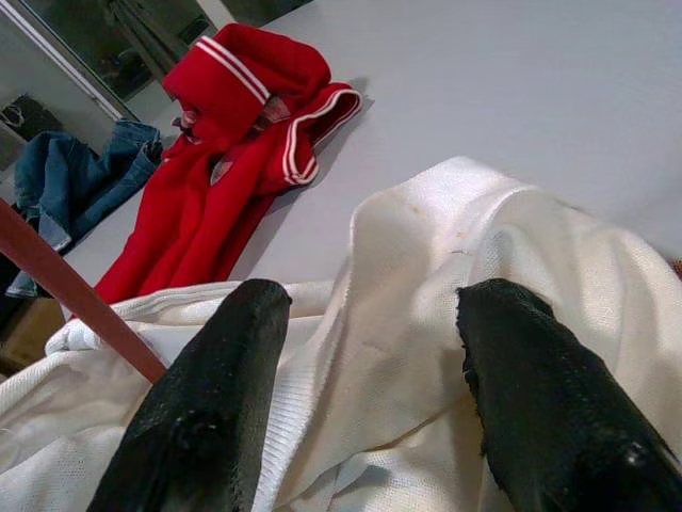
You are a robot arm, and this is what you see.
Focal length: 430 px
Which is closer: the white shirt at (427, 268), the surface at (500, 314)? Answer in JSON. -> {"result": "surface at (500, 314)"}
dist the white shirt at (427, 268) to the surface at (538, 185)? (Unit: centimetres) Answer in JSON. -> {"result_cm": 7.7}
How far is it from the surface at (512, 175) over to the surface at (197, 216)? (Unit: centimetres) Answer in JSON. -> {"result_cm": 21.8}
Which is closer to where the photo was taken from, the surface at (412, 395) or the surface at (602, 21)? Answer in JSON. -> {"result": "surface at (412, 395)"}
